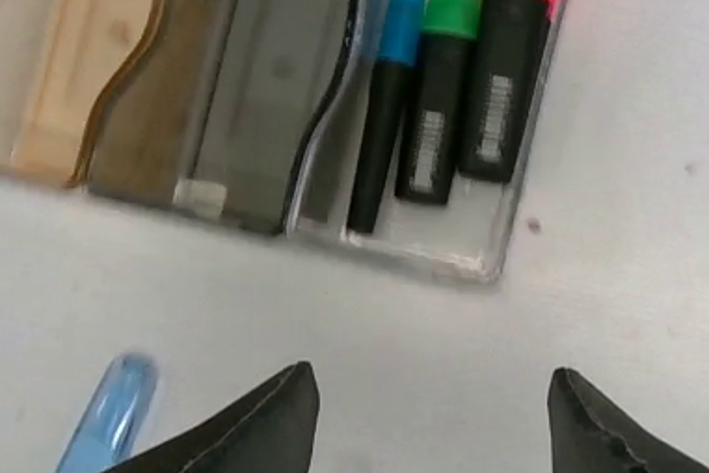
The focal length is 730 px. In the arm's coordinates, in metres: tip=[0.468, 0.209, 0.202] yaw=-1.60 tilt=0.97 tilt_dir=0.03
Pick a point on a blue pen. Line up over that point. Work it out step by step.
Blue pen: pixel (103, 440)
Spot straight below the gripper: (479, 373)
Gap right in the picture ≈ -0.166 m
Gap up in the picture ≈ -0.031 m
Picture right, in the arm's axes = (cos(yaw), sin(yaw)) = (cos(-1.60), sin(-1.60)) = (-0.029, -1.000)
Picture up, in the arm's axes = (-sin(yaw), cos(yaw)) = (1.000, -0.029)
Move = gap right · picture right + gap up · picture up = -0.166 · (-0.029, -1.000) + (-0.031) · (1.000, -0.029) = (-0.026, 0.167) m
New position = tip + move = (0.468, 0.209) + (-0.026, 0.167) = (0.442, 0.376) m
Distance to move = √((-0.026)² + 0.167²) = 0.169 m
Lined up before moving (within 0.02 m)? 0.169 ≥ 0.02, so no
